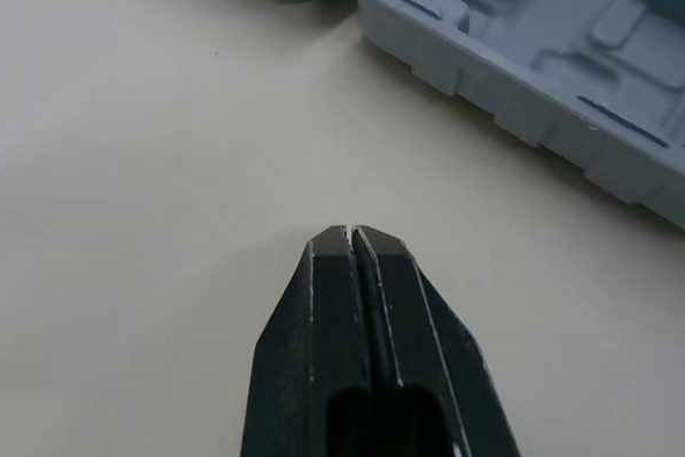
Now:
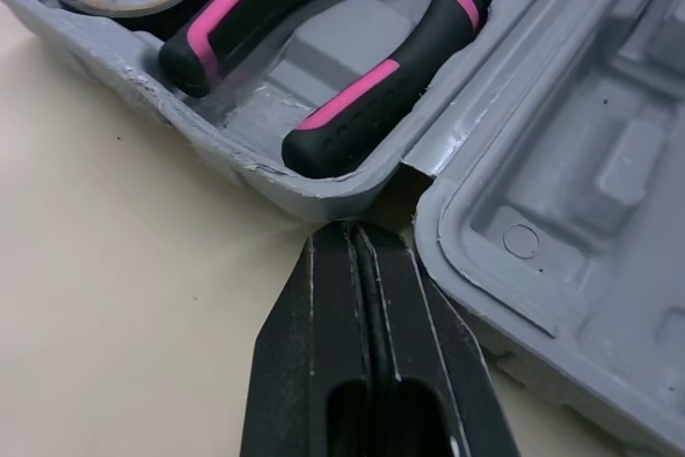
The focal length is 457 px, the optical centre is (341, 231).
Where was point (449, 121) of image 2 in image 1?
out of view
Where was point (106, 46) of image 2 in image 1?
out of view
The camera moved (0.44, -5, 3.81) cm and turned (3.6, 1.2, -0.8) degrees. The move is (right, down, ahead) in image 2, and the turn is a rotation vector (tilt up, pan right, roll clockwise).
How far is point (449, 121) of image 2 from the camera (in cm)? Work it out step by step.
Match in image 1: out of view, so can't triangulate
Depth ≈ 9.1 cm
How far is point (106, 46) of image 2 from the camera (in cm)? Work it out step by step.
Match in image 1: out of view, so can't triangulate
Depth ≈ 9.9 cm
